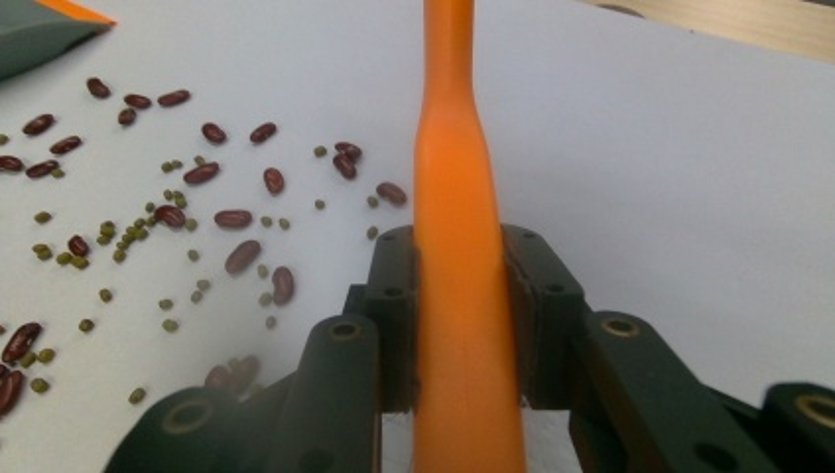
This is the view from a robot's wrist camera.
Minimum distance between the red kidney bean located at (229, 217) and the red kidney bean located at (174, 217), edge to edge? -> 1.5 cm
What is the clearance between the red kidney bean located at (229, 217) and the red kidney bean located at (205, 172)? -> 2.5 cm
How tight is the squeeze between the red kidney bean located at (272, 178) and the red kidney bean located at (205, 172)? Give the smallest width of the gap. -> 2.5 cm
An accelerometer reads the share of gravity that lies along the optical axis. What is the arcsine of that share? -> 58 degrees
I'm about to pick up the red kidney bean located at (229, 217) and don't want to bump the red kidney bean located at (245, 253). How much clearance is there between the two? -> 1.1 cm
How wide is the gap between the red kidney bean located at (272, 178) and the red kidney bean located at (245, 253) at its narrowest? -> 2.7 cm
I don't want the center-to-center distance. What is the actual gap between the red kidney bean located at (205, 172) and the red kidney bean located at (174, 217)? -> 1.6 cm
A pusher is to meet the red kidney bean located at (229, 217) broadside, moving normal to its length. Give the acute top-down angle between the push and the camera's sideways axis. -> 87 degrees
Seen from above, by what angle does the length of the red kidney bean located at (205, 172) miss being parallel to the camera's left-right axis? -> 31 degrees
